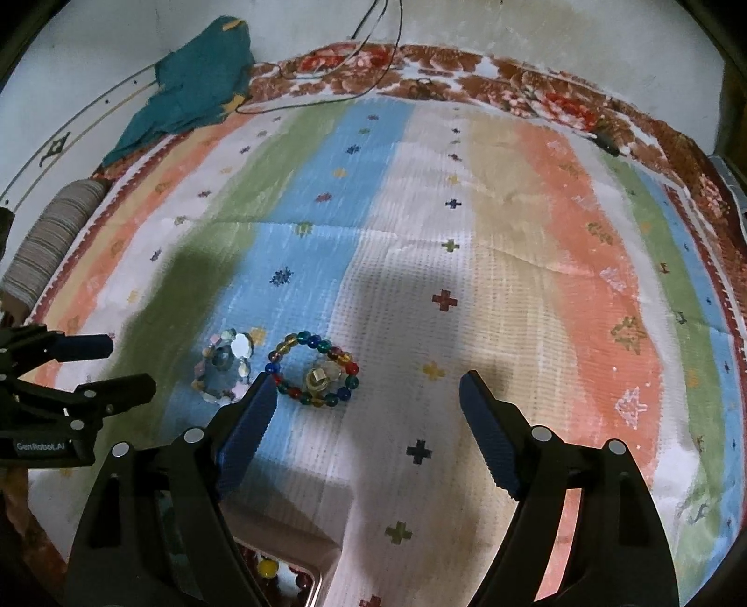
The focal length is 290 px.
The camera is 19.2 cm above the bed.
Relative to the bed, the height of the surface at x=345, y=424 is 0.0 cm.
